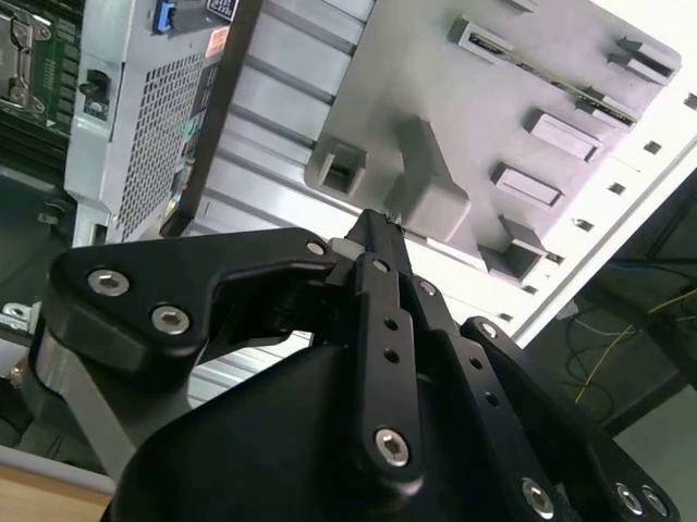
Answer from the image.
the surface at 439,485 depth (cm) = 7
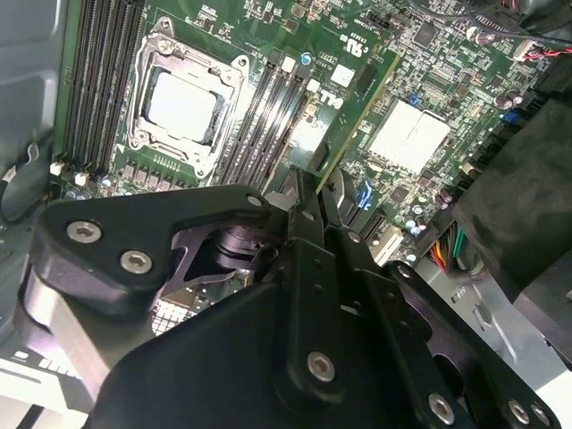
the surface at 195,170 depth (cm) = 29
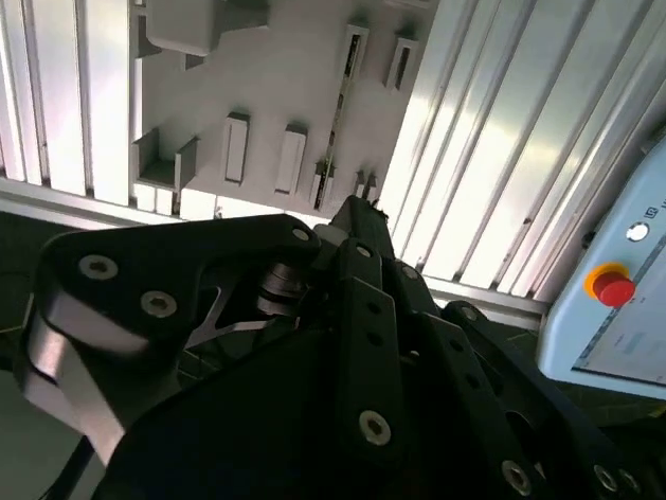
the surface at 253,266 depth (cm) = 10
